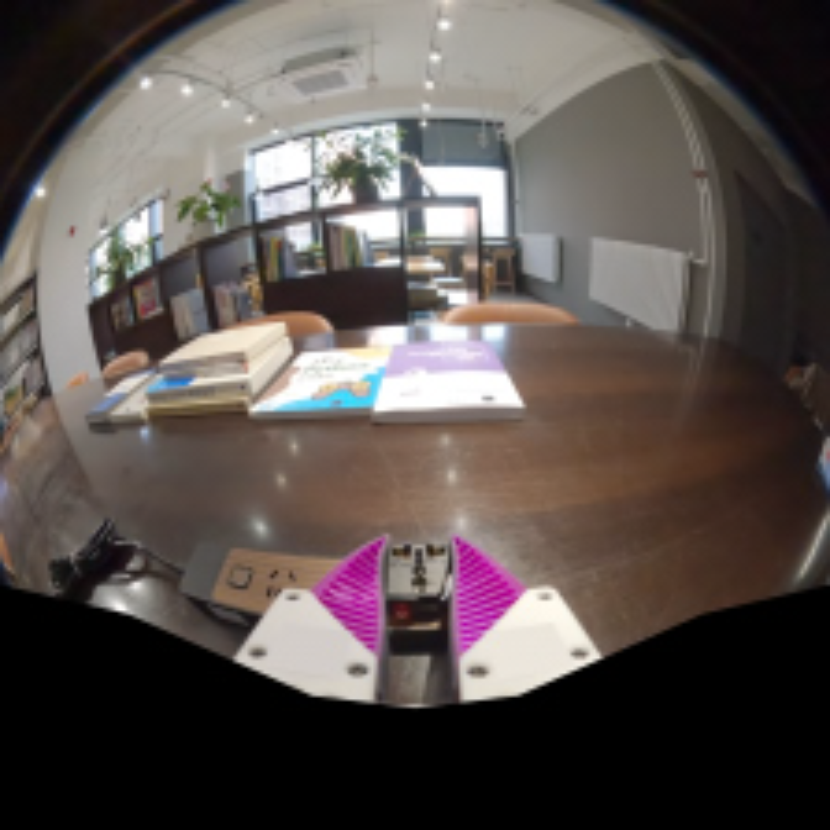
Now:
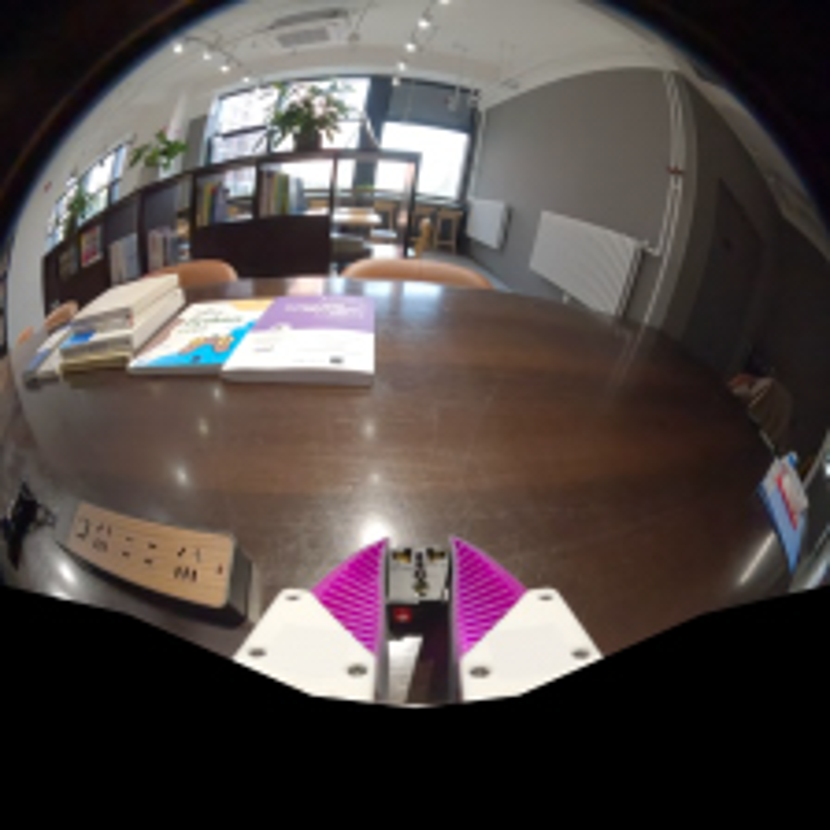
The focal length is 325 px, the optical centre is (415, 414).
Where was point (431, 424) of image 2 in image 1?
[584, 447]
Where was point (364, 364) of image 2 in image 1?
[514, 400]
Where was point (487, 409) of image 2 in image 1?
[621, 430]
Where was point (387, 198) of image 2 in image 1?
[442, 244]
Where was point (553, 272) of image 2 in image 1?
[613, 298]
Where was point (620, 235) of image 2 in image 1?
[667, 250]
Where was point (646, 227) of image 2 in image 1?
[688, 238]
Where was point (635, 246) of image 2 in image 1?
[683, 259]
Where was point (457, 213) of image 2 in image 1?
[510, 251]
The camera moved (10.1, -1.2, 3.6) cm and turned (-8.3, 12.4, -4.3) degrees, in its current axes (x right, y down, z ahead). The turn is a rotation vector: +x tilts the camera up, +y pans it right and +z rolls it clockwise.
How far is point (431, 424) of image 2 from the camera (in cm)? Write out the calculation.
Same point in image 1: (584, 447)
Lens distortion: too large to triangulate
Depth ≈ 34.3 cm
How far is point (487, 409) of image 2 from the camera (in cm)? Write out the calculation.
Same point in image 1: (621, 430)
Lens distortion: too large to triangulate
Depth ≈ 37.8 cm
